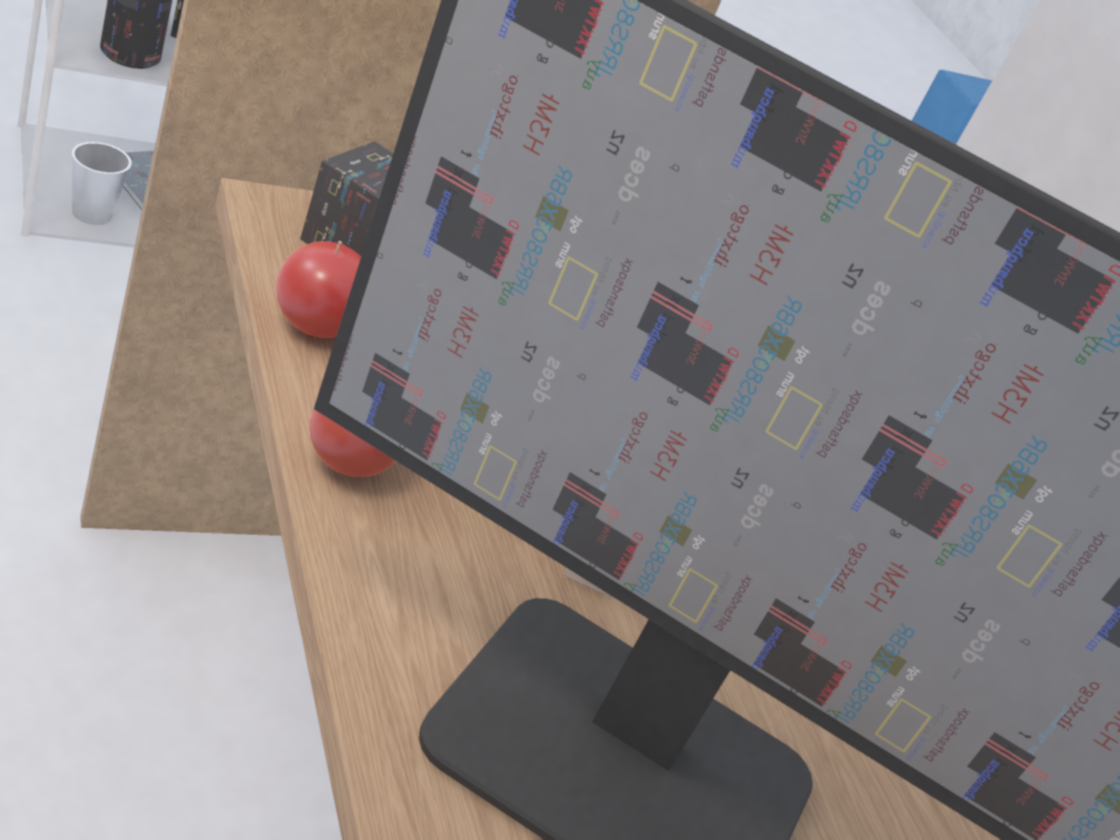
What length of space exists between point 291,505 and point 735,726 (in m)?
0.32

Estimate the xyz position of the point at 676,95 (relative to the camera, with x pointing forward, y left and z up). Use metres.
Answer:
(0.687, -0.055, 0.152)

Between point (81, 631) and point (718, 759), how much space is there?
1019mm

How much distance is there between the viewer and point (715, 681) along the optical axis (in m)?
0.84

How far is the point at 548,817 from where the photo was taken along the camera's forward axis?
0.83 meters

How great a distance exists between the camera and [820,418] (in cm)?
72.8

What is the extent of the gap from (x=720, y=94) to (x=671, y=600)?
288 millimetres

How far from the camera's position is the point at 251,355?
1101 millimetres

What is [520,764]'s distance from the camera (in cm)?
85.4

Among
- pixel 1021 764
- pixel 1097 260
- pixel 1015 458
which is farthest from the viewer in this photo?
pixel 1021 764

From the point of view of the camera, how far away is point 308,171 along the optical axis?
5.128ft

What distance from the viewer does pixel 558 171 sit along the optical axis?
2.399 feet

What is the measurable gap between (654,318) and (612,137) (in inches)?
3.73

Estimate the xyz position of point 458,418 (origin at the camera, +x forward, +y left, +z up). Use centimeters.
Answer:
(82.7, 5.7, 0.1)

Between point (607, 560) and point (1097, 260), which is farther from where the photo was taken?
point (607, 560)

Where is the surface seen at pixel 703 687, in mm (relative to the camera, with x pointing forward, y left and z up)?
(849, -83, -155)

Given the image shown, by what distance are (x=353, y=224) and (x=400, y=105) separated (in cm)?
40.3

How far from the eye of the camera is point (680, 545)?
799 mm

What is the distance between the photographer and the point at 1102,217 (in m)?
1.28

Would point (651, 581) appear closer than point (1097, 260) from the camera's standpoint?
No

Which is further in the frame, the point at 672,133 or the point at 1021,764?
the point at 1021,764

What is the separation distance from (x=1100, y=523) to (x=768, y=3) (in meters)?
3.78

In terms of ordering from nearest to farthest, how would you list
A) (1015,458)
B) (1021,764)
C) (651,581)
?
(1015,458), (1021,764), (651,581)
